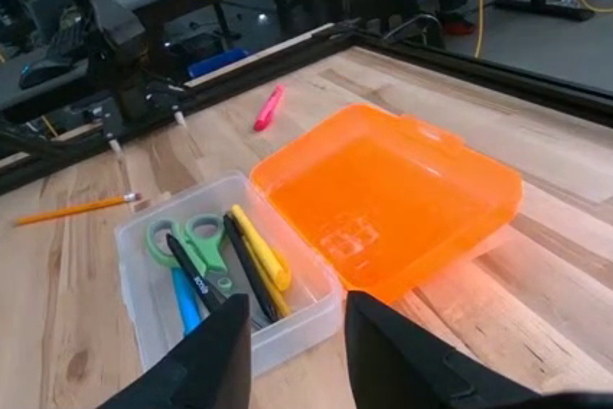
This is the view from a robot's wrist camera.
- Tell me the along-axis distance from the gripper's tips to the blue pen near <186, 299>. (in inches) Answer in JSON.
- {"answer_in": 8.4}
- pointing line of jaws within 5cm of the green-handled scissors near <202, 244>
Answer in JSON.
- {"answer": false}
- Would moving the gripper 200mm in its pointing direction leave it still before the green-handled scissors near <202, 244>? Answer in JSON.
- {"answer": true}
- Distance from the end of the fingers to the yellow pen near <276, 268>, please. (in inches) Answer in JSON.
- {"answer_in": 9.4}
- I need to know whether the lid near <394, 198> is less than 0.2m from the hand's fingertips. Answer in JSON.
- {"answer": false}
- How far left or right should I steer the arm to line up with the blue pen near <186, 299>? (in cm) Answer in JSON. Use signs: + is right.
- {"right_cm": -5.9}
